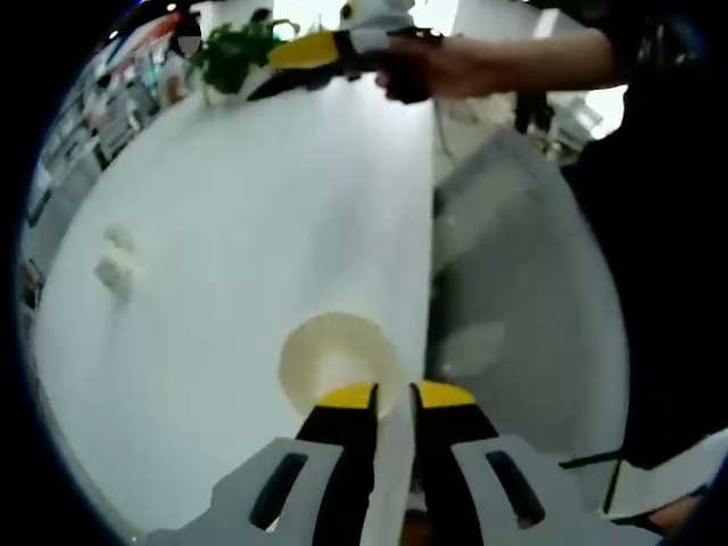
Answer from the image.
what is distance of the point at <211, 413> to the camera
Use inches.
6.6 inches

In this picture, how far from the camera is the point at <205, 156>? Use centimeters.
34.9 centimeters

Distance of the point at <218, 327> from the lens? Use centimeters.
21.2 centimeters

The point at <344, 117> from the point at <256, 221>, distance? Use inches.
13.6 inches

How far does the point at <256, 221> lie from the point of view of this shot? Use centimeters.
28.4 centimeters

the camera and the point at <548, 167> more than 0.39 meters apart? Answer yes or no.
no

